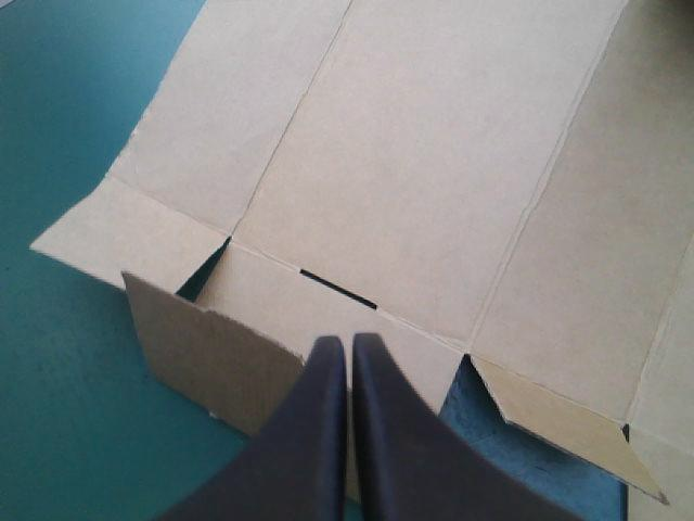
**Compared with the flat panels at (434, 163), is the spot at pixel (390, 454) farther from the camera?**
no

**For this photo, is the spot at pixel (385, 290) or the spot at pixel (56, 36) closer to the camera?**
the spot at pixel (385, 290)

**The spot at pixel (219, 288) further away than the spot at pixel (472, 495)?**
yes

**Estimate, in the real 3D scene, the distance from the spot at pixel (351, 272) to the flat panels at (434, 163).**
3.8 inches

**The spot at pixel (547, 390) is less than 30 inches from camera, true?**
yes

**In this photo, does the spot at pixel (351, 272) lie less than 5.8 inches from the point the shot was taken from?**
no

